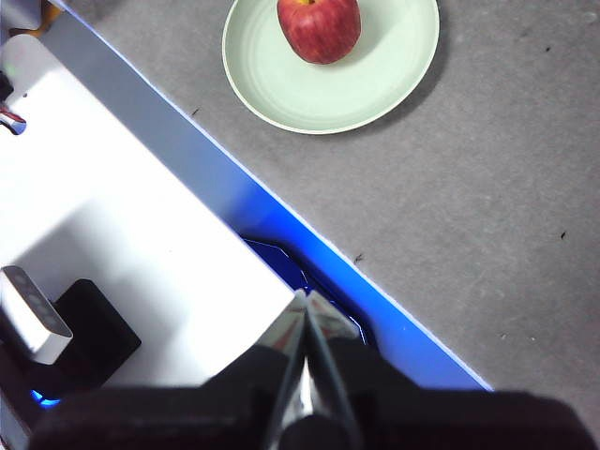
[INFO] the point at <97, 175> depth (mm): 427
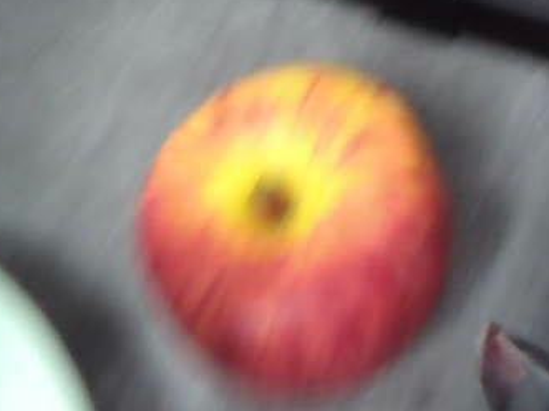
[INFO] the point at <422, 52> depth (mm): 231
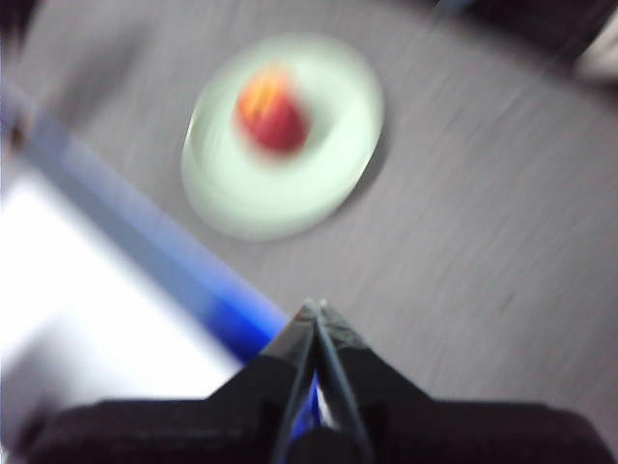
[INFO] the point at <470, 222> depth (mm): 410
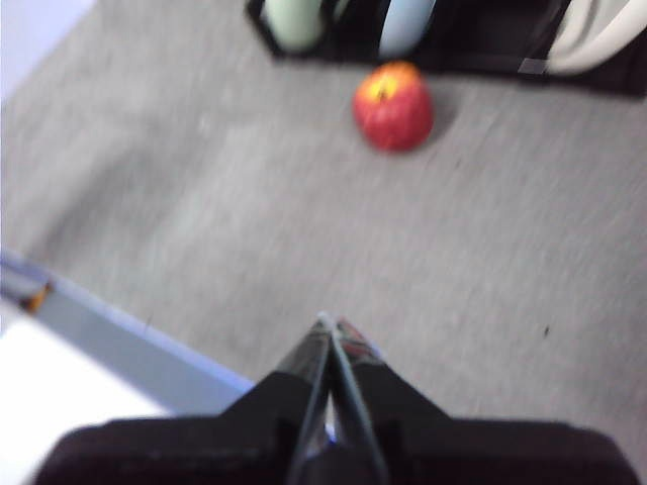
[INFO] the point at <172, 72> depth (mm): 635
